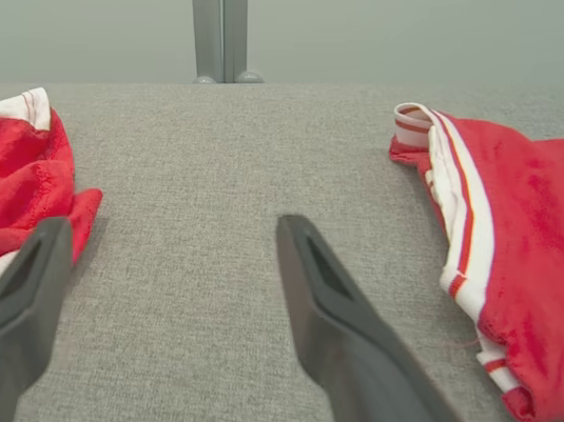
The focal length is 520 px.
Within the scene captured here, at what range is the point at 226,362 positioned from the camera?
191mm

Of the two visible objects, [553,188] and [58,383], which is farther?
[553,188]

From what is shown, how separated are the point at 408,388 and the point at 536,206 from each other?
19.4 centimetres

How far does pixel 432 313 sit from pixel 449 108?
188mm

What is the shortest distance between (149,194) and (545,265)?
0.17 meters

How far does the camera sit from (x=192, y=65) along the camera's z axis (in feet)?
2.11

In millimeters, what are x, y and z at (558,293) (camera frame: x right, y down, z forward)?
(93, 28, 206)

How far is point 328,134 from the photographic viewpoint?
1.062 ft

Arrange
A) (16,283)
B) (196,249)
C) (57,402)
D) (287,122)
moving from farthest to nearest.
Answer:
1. (287,122)
2. (196,249)
3. (57,402)
4. (16,283)

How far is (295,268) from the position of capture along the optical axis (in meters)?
0.10

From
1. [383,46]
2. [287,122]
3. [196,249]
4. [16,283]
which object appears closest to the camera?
[16,283]

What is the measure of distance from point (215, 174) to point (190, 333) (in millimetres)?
105

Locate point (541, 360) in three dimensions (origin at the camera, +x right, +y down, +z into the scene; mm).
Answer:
(79, 46, 185)

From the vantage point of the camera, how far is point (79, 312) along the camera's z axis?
0.20m

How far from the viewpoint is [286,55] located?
0.66 metres

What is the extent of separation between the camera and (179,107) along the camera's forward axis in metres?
0.35

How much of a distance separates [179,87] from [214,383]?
25.8 cm

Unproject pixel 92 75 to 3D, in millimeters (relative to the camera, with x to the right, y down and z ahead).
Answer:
(-246, -180, 641)

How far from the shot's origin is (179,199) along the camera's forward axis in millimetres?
260

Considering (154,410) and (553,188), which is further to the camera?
(553,188)

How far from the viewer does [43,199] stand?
218 mm

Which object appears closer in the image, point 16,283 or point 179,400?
point 16,283

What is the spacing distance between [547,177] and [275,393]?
160mm
